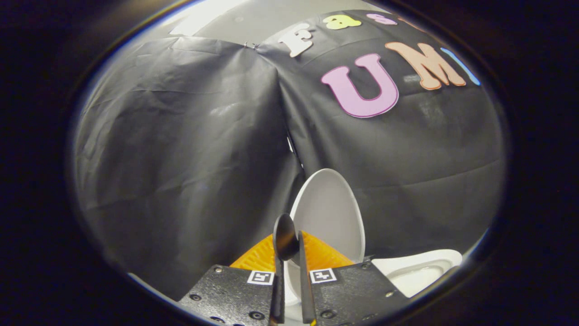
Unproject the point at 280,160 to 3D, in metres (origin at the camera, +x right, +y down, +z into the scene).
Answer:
(-0.048, -0.025, 0.516)

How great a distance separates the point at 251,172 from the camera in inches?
16.14

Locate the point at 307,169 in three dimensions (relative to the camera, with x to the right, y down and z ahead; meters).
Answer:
(0.057, 0.013, 0.586)

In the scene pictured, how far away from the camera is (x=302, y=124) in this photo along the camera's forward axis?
2.011 ft

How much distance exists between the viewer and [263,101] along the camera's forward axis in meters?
0.539

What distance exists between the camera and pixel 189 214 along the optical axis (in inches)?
10.42

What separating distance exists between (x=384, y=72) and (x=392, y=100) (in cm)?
16.1

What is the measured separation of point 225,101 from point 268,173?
34.4 cm

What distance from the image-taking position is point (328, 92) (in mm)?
551

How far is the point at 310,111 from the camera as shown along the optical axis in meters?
0.600

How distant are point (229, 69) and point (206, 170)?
2.055ft

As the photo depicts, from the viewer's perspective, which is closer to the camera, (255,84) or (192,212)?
(192,212)

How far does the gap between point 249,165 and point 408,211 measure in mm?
609

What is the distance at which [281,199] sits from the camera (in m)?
0.434

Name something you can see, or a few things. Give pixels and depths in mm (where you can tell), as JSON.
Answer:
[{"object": "white toilet lid", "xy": [332, 213]}, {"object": "black cloth wall", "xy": [181, 149], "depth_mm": 304}, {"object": "white toilet bowl", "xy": [418, 269]}]

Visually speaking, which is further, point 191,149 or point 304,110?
point 304,110

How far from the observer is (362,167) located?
1.635 ft

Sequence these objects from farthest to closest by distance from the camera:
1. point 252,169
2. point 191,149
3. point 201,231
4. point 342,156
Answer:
1. point 342,156
2. point 252,169
3. point 191,149
4. point 201,231
